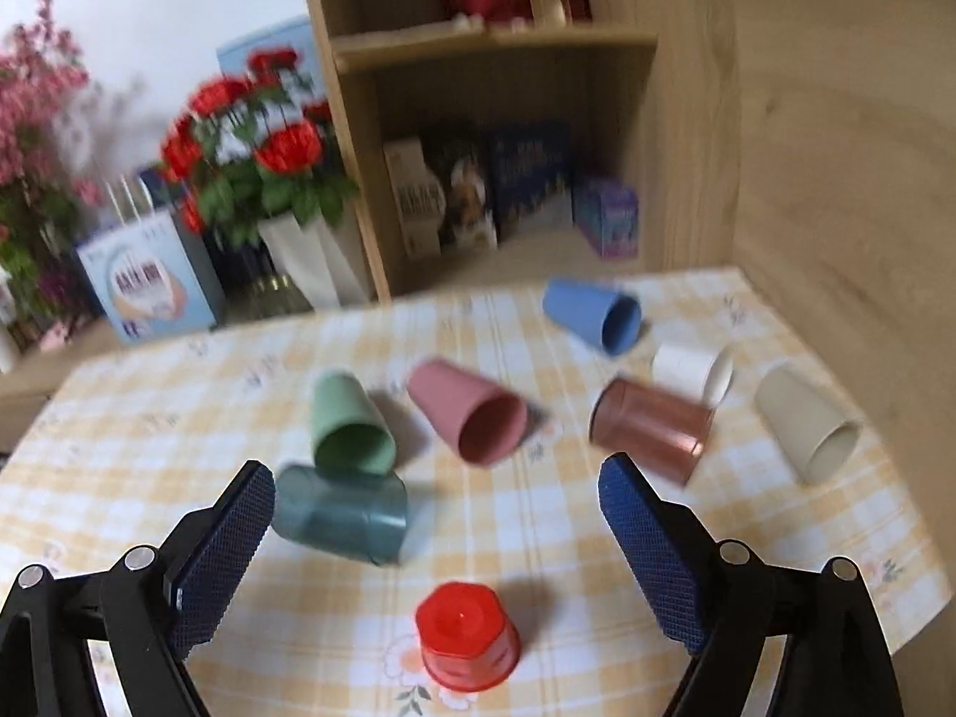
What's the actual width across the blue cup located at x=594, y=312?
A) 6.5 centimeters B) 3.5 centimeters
A)
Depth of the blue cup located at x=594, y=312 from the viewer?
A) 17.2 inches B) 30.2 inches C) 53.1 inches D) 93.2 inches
A)
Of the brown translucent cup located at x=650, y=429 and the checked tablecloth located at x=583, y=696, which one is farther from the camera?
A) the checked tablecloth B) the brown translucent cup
B)
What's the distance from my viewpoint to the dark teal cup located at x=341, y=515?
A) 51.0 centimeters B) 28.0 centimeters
B)
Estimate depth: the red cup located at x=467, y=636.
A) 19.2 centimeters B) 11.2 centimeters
A)
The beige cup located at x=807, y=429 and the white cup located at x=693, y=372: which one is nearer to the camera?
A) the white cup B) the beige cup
B)
